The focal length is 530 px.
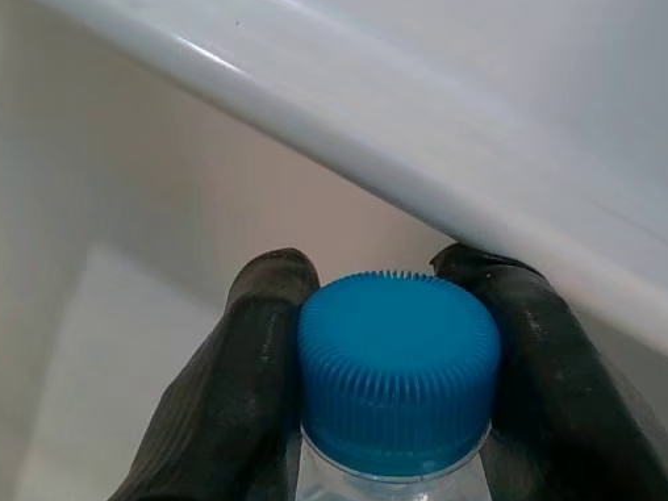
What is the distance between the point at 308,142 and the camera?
0.081m

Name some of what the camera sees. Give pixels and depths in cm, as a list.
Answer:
- bottle (399, 374): 6.7 cm

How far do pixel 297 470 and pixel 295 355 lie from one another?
0.018 m

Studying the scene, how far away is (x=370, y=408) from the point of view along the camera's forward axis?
0.067 m

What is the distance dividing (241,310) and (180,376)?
0.042 feet

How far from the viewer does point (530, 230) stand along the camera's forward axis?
0.082 m

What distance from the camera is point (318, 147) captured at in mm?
81

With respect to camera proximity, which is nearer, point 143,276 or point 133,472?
point 133,472

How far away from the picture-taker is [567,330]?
7.0 centimetres

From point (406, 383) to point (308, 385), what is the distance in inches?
0.53

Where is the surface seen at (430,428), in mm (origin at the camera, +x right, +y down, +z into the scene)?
(12, 23, 69)

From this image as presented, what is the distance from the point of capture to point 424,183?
0.082m

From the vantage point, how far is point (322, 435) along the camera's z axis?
0.073 m

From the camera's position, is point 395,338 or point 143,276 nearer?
point 395,338

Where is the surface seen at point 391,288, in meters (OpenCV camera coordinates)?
(0.009, 0.006, 0.081)

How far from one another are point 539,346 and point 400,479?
0.026m

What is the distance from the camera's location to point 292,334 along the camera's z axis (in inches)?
2.91
